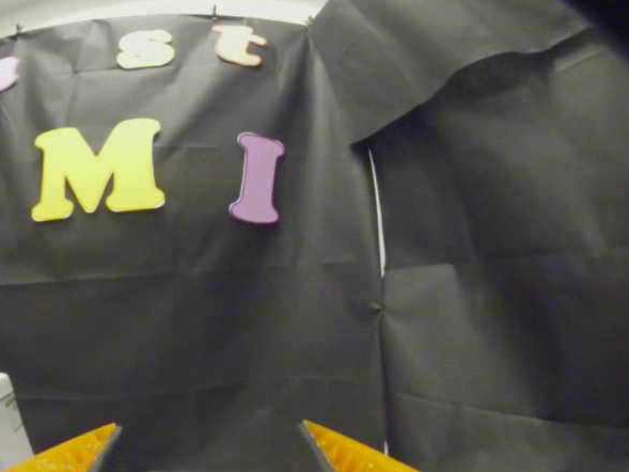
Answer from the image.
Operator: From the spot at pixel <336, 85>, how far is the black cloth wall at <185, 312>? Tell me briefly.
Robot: roughly 0.962m
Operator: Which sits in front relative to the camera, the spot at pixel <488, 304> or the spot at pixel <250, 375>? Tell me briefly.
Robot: The spot at pixel <488, 304>, I think.
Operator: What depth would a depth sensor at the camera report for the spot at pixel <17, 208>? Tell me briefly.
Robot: That's 0.725m.
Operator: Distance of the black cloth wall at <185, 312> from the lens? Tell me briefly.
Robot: The depth is 0.896m.
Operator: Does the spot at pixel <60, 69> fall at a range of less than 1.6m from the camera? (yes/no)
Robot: yes
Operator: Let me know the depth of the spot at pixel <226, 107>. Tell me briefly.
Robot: Maybe 1.028m.
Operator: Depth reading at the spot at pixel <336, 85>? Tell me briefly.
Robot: 1.054m.
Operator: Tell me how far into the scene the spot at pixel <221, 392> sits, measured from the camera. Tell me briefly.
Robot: Maybe 0.909m.
